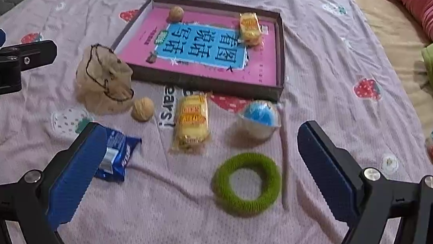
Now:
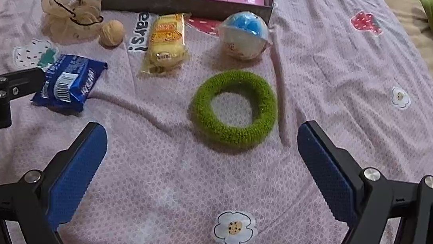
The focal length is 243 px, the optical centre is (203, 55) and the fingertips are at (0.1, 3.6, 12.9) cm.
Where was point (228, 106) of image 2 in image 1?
[243, 179]
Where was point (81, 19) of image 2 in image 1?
[114, 93]
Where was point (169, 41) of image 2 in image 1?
[195, 125]
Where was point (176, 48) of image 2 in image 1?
[201, 132]
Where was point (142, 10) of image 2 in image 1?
[168, 83]
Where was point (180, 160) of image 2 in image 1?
[205, 222]
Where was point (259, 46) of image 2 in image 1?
[270, 130]
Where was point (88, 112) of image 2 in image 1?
[128, 182]
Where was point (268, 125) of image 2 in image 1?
[273, 197]
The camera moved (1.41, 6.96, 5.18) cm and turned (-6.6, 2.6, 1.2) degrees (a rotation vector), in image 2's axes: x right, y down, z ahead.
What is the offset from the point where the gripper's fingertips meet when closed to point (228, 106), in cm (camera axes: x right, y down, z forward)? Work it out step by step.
In image 1: (243, 179)
Lens distortion: too large to triangulate
Estimated depth ≈ 22.9 cm
Right of the camera = (x - centre x) × depth / focal length = (228 - 203) × 22.9 / 243 = 2.4 cm
Down from the camera = (y - centre y) × depth / focal length = (106 - 55) × 22.9 / 243 = 4.8 cm
From the fingertips = (right, down, depth) - fingertips = (2.4, 4.8, 22.9) - (0.1, 3.6, 12.9) = (2.3, 1.2, 10.0) cm
Between the fingers? no
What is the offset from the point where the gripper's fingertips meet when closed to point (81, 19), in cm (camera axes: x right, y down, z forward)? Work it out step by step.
In image 1: (114, 93)
Lens distortion: too large to triangulate
Estimated depth ≈ 29.3 cm
Right of the camera ≈ -16.4 cm
Down from the camera ≈ -4.7 cm
From the fingertips = (right, down, depth) - fingertips = (-16.4, -4.7, 29.3) - (0.1, 3.6, 12.9) = (-16.5, -8.3, 16.4) cm
Between the fingers? no
